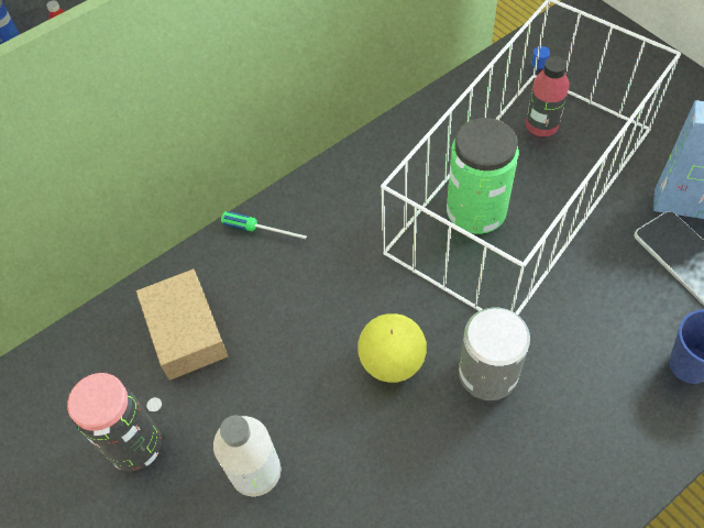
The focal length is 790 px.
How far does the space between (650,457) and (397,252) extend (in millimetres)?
410

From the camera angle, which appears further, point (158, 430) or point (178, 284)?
point (178, 284)

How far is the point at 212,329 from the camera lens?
987 mm

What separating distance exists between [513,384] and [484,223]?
236 millimetres

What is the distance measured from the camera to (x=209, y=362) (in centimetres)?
100.8

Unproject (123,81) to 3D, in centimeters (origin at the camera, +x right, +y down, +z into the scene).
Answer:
(-32.5, -25.9, 112.4)

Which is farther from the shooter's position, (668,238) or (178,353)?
(668,238)

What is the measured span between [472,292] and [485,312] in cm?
14.3

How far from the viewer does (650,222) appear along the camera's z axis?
3.553 feet

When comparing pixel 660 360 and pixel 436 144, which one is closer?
pixel 660 360

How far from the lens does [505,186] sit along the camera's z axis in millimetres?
1014

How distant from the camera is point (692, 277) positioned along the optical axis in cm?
103.4

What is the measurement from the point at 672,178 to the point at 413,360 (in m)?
0.428

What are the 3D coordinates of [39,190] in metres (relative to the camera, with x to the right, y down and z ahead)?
(-0.460, -0.107, 1.159)

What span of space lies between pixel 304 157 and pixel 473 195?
1.903ft

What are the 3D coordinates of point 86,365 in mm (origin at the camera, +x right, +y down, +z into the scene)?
(-344, 132, 1021)

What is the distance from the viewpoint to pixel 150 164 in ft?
4.169

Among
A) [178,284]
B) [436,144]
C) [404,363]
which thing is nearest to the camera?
[404,363]

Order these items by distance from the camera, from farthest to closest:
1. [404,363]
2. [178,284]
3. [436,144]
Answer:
[436,144]
[178,284]
[404,363]

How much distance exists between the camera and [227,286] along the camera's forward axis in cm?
107.3

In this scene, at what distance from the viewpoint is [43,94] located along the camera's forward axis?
105.2 centimetres

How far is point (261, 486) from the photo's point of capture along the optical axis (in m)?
0.896

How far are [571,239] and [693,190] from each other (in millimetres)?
169
